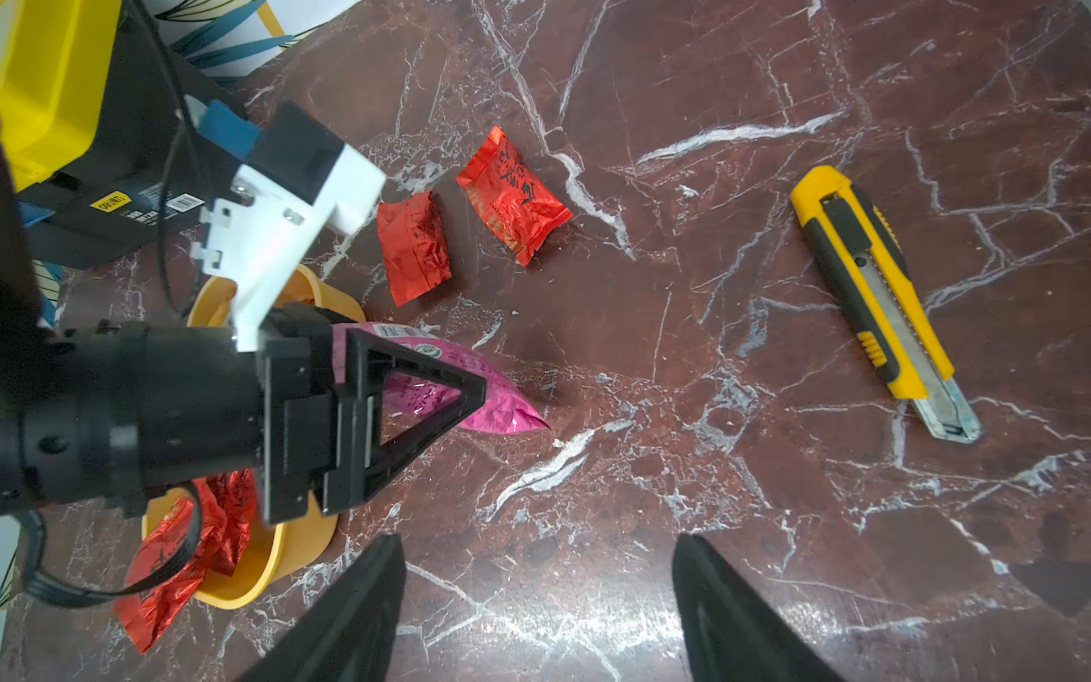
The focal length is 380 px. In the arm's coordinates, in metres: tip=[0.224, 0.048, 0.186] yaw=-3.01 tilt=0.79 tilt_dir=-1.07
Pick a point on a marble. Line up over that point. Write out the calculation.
Marble: pixel (649, 501)
Going straight down, the gripper lands at: (627, 484)
Gap right in the picture ≈ 0.014 m
Gap up in the picture ≈ -0.009 m
Picture right, in the arm's axes = (cos(yaw), sin(yaw)) = (cos(-3.01), sin(-3.01)) = (-0.991, -0.131)
Picture up, in the arm's axes = (-sin(yaw), cos(yaw)) = (0.131, -0.991)
Move = gap right × picture right + gap up × picture up = 0.014 × (-0.991, -0.131) + (-0.009) × (0.131, -0.991) = (-0.015, 0.007) m
Target = tip + move = (0.224, 0.048) + (-0.015, 0.007) = (0.209, 0.055) m
Distance to move = √((-0.015)² + 0.007²) = 0.017 m
Lined up before moving (within 0.02 m)? 0.017 < 0.02, so yes
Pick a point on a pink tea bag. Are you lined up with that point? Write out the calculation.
Pink tea bag: pixel (507, 407)
Going straight down, the gripper lands at: (627, 484)
Gap right in the picture ≈ -0.063 m
Gap up in the picture ≈ 0.045 m
Picture right, in the arm's axes = (cos(yaw), sin(yaw)) = (cos(-3.01), sin(-3.01)) = (-0.991, -0.131)
Picture up, in the arm's axes = (-sin(yaw), cos(yaw)) = (0.131, -0.991)
Move = gap right × picture right + gap up × picture up = -0.063 × (-0.991, -0.131) + 0.045 × (0.131, -0.991) = (0.068, -0.036) m
Target = tip + move = (0.224, 0.048) + (0.068, -0.036) = (0.292, 0.012) m
Distance to move = √(0.068² + (-0.036)²) = 0.077 m
Lined up (within 0.02 m)? 0.077 ≥ 0.02, so no
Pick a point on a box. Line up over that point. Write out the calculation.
Box: pixel (277, 561)
Going straight down, the gripper lands at: (627, 484)
Gap right in the picture ≈ -0.235 m
Gap up in the picture ≈ -0.051 m
Picture right, in the arm's axes = (cos(yaw), sin(yaw)) = (cos(-3.01), sin(-3.01)) = (-0.991, -0.131)
Picture up, in the arm's axes = (-sin(yaw), cos(yaw)) = (0.131, -0.991)
Move = gap right × picture right + gap up × picture up = -0.235 × (-0.991, -0.131) + (-0.051) × (0.131, -0.991) = (0.226, 0.081) m
Target = tip + move = (0.224, 0.048) + (0.226, 0.081) = (0.450, 0.129) m
Distance to move = √(0.226² + 0.081²) = 0.240 m
Lined up before moving (within 0.02 m)? 0.240 ≥ 0.02, so no
